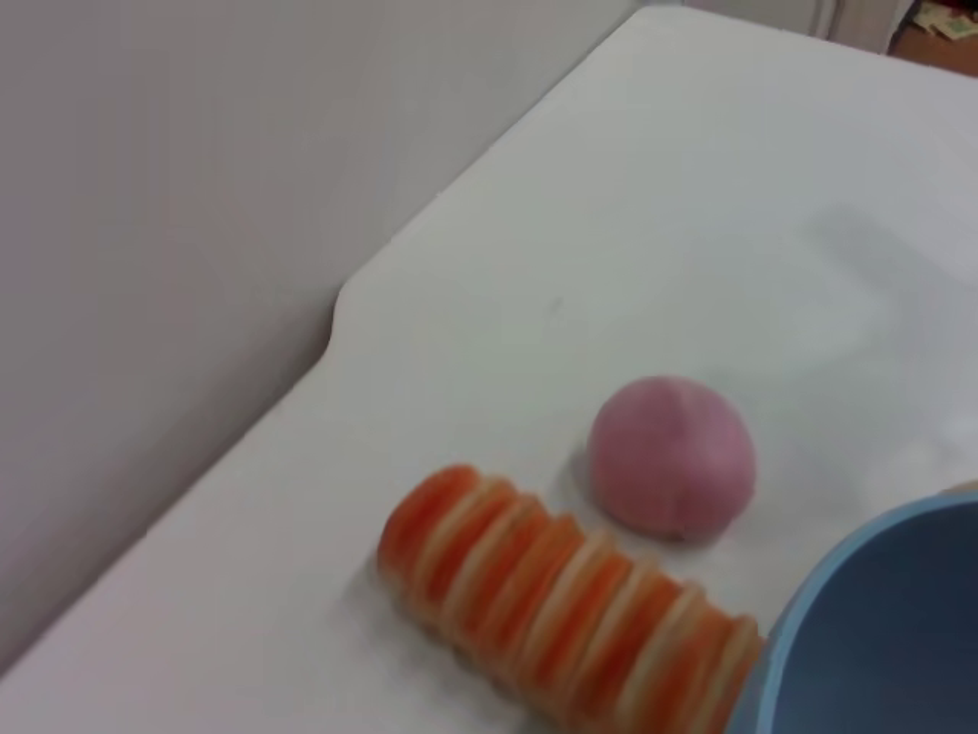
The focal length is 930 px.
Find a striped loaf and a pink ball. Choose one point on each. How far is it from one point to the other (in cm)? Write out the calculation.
Striped loaf: pixel (566, 604), depth ≈ 30.0 cm
Pink ball: pixel (673, 457), depth ≈ 33.9 cm
Offset across the image ≈ 6.1 cm
Depth offset = 33.9 - 30.0 = 3.9 cm
Distance = √(offset across the image² + depth offset²) = √(6.1² + 3.9²) = 7.2 cm
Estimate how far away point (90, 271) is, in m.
0.326
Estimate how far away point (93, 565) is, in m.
0.386
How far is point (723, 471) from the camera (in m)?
0.341
